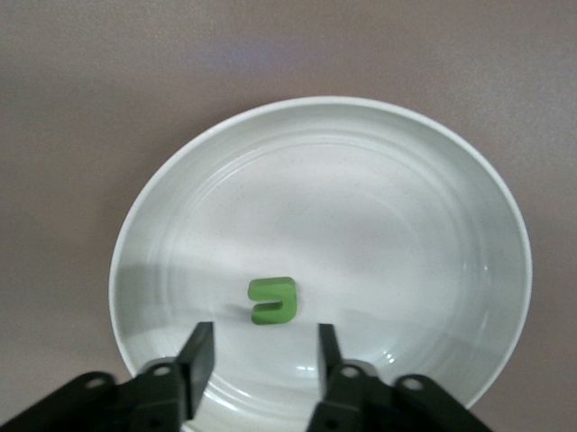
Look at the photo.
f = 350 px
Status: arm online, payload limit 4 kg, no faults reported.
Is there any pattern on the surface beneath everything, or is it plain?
It looks plain.

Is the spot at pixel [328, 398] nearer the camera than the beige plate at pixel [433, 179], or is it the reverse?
the spot at pixel [328, 398]

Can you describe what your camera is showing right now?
A round, pale dish with a raised rim sits on a plain brownish-grey surface. Inside it lies a small green piece shaped like an S or a 5. The two black fingers of my gripper reach in from the bottom of the view, open and not touching the green piece.

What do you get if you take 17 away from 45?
Taking 17 away from 45 leaves 28.

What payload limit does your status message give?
4 kg.

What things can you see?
I can see a white plate, a green S-shaped piece, a brownish-grey surface and my black gripper fingers.

